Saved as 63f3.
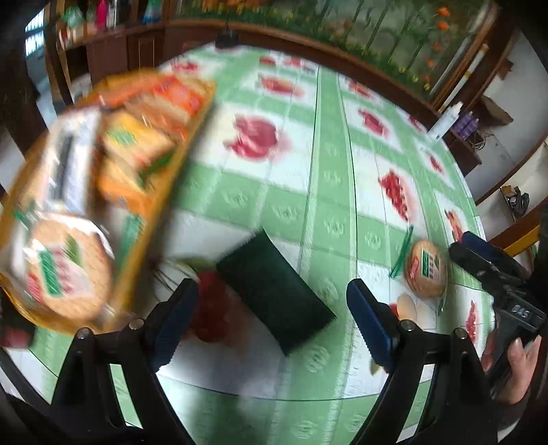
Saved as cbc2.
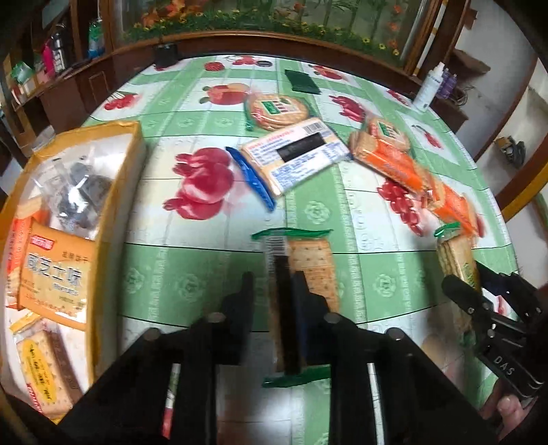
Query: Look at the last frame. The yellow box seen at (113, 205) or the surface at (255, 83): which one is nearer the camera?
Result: The yellow box seen at (113, 205).
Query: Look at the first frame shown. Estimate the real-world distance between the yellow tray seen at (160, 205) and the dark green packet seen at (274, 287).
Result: Just about 105 millimeters.
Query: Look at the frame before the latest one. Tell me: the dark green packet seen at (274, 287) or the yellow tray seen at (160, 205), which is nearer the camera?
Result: The closer one is the yellow tray.
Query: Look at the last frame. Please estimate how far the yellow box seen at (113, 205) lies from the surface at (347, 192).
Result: Somewhere around 199 millimeters.
